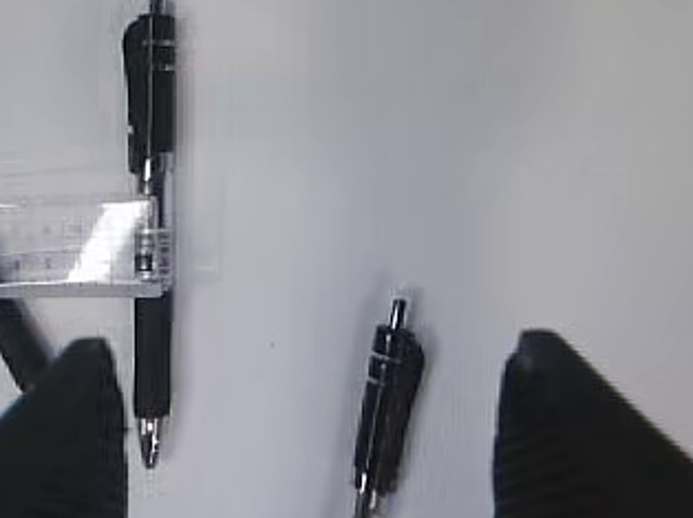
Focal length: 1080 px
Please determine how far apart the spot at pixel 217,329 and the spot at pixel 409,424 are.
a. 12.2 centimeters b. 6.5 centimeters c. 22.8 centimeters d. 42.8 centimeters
b
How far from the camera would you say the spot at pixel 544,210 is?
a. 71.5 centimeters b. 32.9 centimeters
b
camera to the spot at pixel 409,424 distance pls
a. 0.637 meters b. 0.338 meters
b
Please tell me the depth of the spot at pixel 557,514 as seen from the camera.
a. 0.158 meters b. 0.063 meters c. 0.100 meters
c
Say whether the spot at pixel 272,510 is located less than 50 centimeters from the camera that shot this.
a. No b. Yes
b
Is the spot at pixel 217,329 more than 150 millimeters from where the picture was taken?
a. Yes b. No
a
